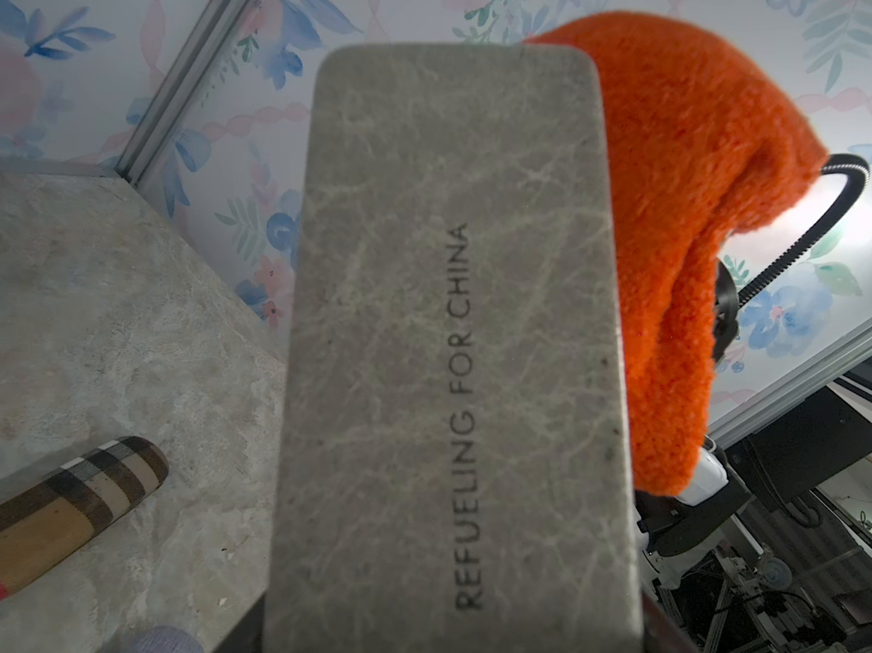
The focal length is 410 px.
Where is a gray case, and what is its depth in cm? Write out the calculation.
Location: (449, 354)
Endpoints: (288, 373), (623, 373)
Span in the image = 623 - 288 = 335 px
Real span ~ 6.1 cm
Depth = focal length * real span / span in the image = 410 * 6.1 / 335 = 7.5 cm
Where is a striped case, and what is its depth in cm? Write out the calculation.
Location: (46, 521)
Endpoints: (28, 488), (70, 556)
Span in the image = sqrt((70 - 28)**2 + (556 - 488)**2) = 80 px
Real span ~ 6.0 cm
Depth = focal length * real span / span in the image = 410 * 6.0 / 80 = 30.8 cm
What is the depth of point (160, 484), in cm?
40.1
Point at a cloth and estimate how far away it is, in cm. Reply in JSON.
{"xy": [700, 229], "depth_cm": 11.5}
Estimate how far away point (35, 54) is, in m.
0.49
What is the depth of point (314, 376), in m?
0.07
